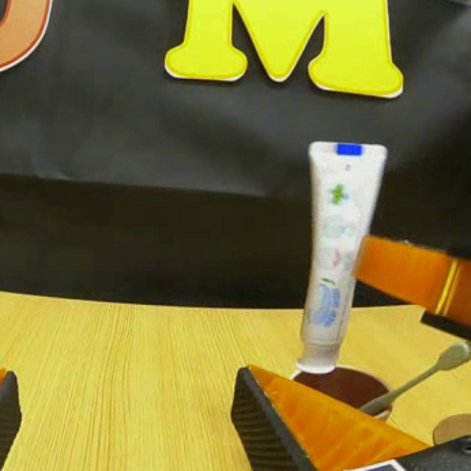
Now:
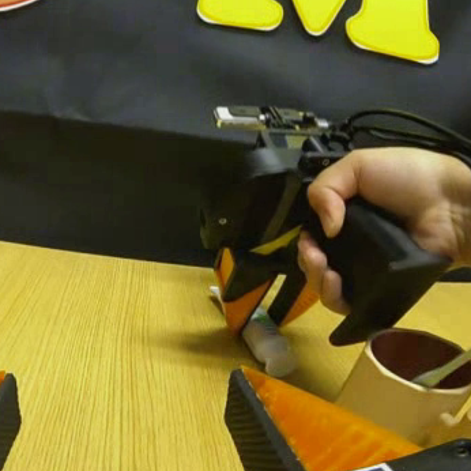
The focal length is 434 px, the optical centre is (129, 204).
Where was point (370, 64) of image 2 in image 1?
[335, 104]
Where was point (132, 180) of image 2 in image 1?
[115, 230]
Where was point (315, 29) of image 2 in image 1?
[278, 75]
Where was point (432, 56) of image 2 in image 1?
[396, 89]
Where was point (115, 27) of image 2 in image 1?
[89, 88]
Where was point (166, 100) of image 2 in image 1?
[142, 156]
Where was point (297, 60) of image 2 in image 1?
[263, 107]
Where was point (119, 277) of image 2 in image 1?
[106, 321]
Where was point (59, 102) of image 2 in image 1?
[42, 162]
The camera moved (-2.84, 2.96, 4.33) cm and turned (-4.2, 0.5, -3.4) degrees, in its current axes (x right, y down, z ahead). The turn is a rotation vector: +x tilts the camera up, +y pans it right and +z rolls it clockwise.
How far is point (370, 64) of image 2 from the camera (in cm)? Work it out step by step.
Same point in image 1: (335, 104)
Lens distortion: too large to triangulate
Depth: about 46.7 cm
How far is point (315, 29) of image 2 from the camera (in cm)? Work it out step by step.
Same point in image 1: (278, 75)
Lens distortion: too large to triangulate
Depth: about 46.6 cm
